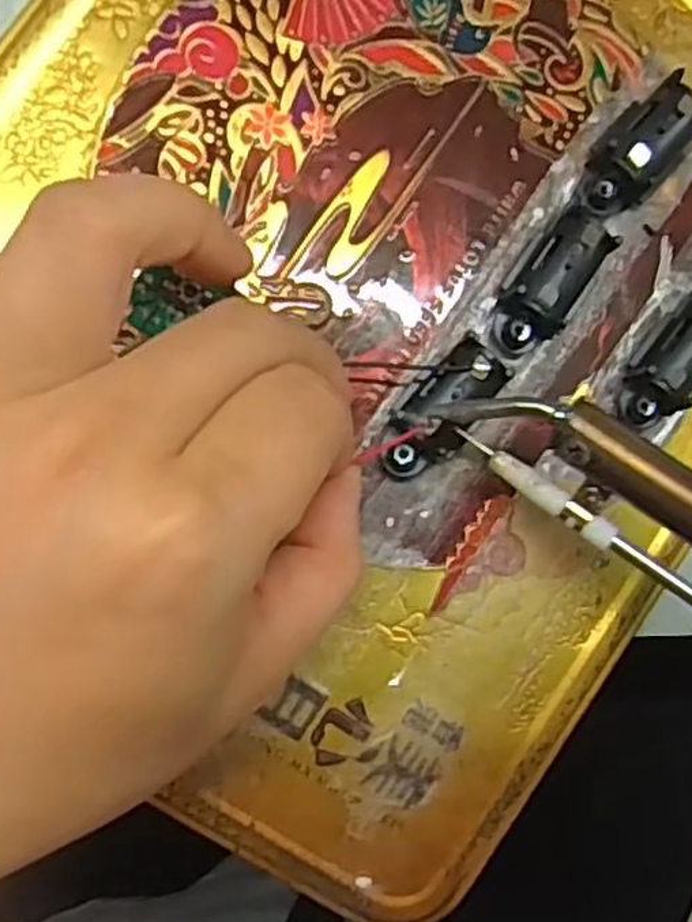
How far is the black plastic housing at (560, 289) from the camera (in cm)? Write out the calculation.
Edge pixels: (601, 221), (498, 350)
Physical size: about 3.8 cm
Size in the image = sqrt((601 - 498)^2 + (350 - 221)^2) = 165 px
Focal length: about 890 px
Depth = focal length * physical size / size in the image = 890 * 3.8 / 165 = 20.5 cm
